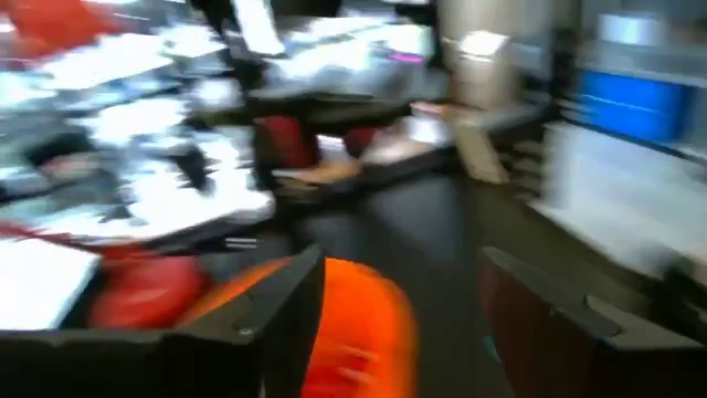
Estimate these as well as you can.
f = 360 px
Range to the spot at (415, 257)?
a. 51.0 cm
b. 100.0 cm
a
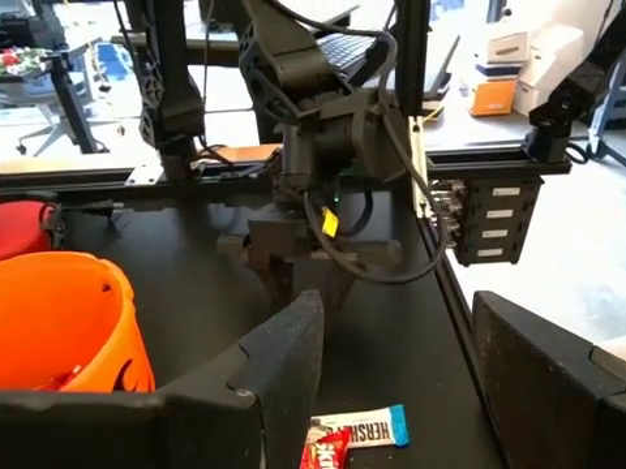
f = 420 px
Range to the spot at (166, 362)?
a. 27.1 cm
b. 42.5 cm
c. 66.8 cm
b
